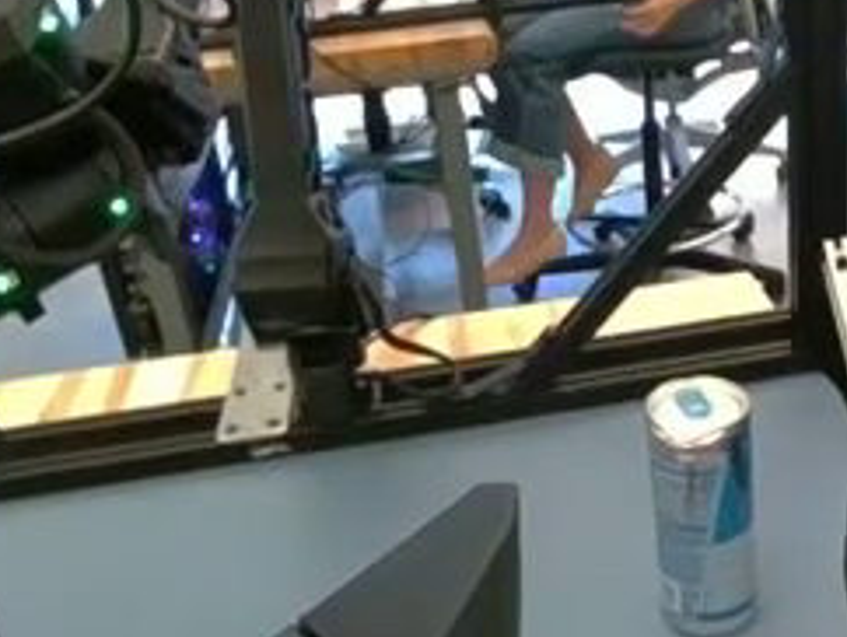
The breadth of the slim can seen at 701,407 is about 5 cm.
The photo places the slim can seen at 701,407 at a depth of 56 cm.
